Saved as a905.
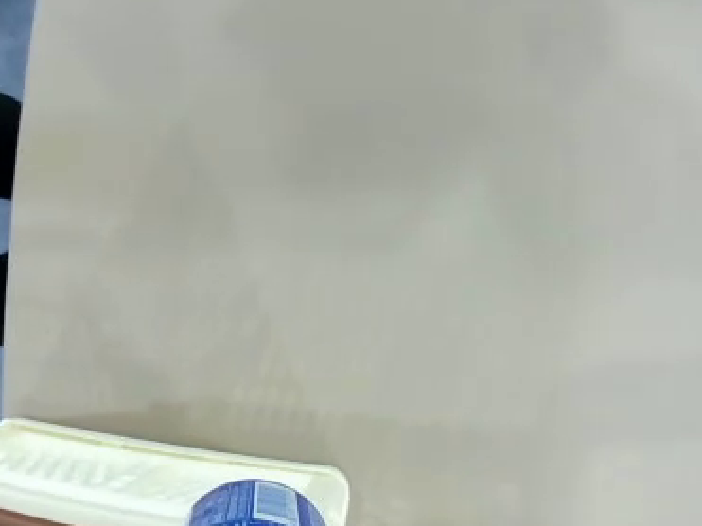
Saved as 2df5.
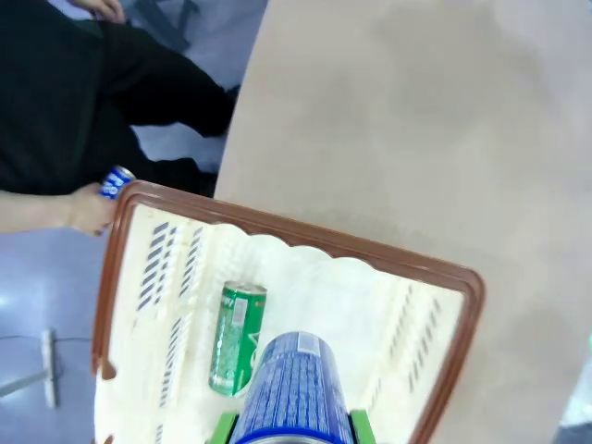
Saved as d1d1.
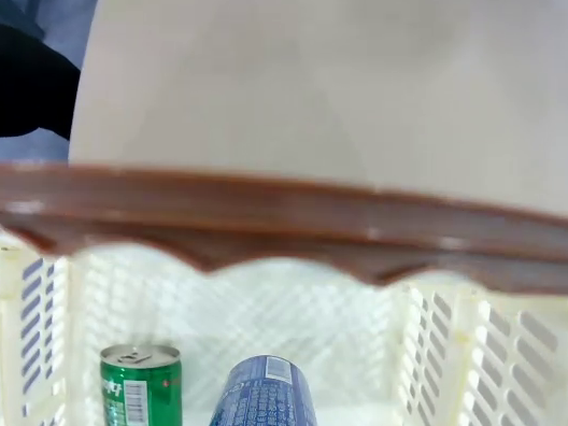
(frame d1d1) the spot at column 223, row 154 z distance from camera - 23.5cm
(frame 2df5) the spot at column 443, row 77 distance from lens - 34.0cm
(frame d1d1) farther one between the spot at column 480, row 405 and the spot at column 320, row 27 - the spot at column 320, row 27
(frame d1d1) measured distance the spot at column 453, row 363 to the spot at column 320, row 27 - 20.8cm
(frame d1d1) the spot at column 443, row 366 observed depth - 18.8cm
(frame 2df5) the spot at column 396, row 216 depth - 39.0cm
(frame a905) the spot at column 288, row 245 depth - 44.7cm
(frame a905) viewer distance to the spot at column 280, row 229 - 44.5cm
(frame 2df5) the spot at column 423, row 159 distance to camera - 36.9cm
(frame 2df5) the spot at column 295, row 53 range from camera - 34.9cm
